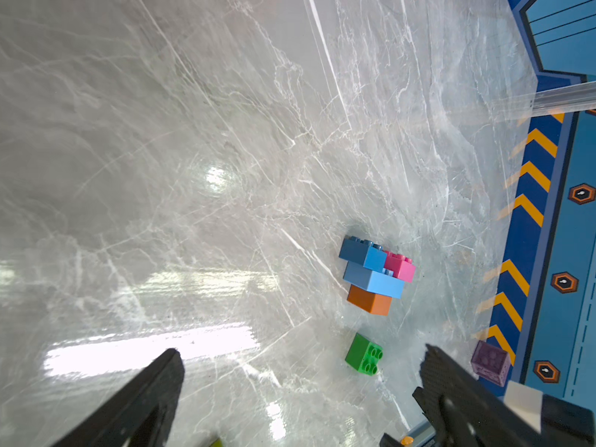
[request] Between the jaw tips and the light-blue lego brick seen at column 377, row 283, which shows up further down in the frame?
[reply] The jaw tips are further down in the frame.
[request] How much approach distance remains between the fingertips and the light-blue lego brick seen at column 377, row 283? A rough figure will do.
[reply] Still 13cm.
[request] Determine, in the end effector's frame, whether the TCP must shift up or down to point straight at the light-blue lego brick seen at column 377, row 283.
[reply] It's down.
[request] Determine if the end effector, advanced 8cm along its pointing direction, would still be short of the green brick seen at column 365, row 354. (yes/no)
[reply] Yes.
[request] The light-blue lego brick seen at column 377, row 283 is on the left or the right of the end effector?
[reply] From what I can see, right.
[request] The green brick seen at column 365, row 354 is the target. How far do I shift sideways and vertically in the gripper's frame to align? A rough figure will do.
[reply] The gripper should go 7cm right and 16cm down.
